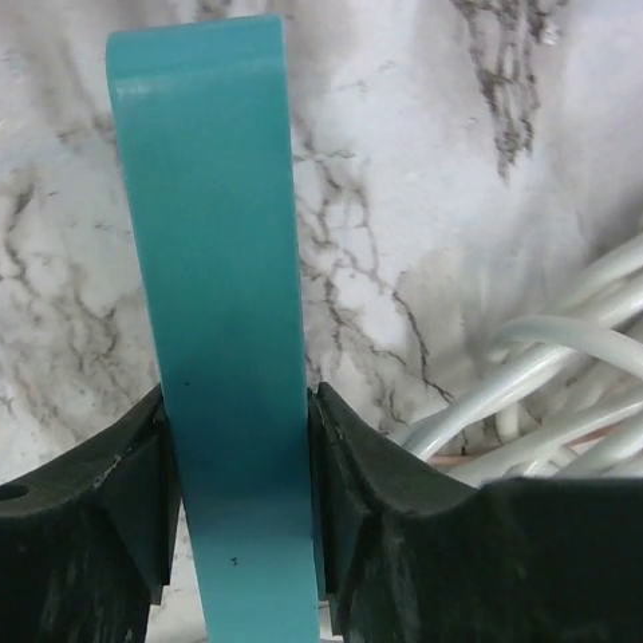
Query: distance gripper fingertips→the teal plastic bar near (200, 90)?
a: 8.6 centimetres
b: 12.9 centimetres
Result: a
